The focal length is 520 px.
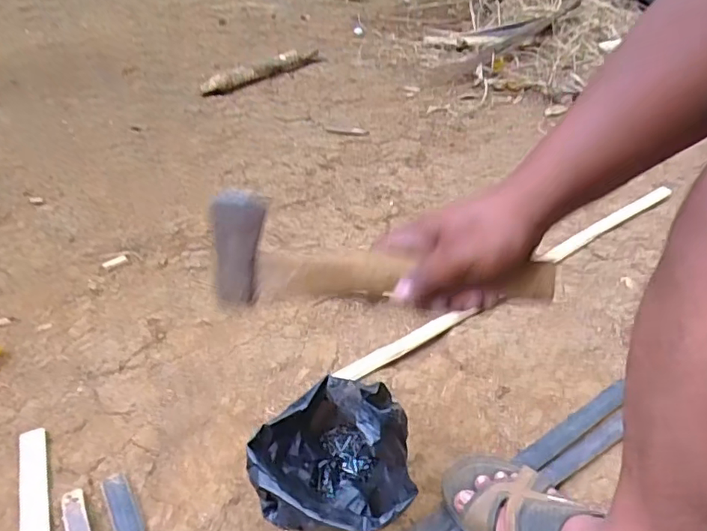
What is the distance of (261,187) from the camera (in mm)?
1306

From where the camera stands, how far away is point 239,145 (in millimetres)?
1520

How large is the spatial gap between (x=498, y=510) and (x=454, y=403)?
184mm

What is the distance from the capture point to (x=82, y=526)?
0.607 metres

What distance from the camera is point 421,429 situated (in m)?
0.705

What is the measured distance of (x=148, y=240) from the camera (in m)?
1.113

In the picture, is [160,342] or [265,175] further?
[265,175]

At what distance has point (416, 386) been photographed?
2.498 ft

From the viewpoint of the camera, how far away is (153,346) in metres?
0.841

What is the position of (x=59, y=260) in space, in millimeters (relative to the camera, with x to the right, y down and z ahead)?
(-603, -10, 1075)

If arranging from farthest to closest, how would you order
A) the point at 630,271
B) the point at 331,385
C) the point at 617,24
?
the point at 617,24 → the point at 630,271 → the point at 331,385

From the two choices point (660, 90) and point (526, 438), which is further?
point (526, 438)

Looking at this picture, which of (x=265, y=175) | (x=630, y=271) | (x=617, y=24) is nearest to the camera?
(x=630, y=271)

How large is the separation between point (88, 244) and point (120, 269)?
14.6 cm

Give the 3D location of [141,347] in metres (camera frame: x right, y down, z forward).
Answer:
(-0.341, 0.132, 0.840)

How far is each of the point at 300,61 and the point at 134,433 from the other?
1.743 metres

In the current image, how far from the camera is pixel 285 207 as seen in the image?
1217 mm

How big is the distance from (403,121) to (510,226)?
50.22 inches

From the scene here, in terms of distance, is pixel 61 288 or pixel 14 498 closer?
pixel 14 498

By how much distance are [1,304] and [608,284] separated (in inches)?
42.94

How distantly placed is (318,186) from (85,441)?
0.765 metres

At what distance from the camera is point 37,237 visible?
45.15 inches

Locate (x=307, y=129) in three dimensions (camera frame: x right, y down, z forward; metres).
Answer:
(-0.143, -0.422, 1.628)
